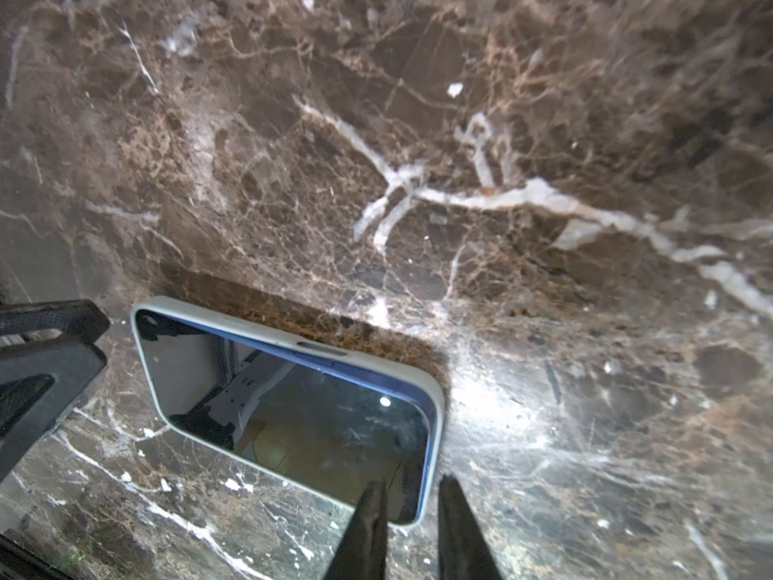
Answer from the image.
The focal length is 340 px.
### If the hand keeps moving straight where it points, how far until the fingertips are level with the phone at (x=329, y=416)?
52 millimeters

### does the gripper need to shift left to line up with the phone at (x=329, y=416)
(Y/N)
Y

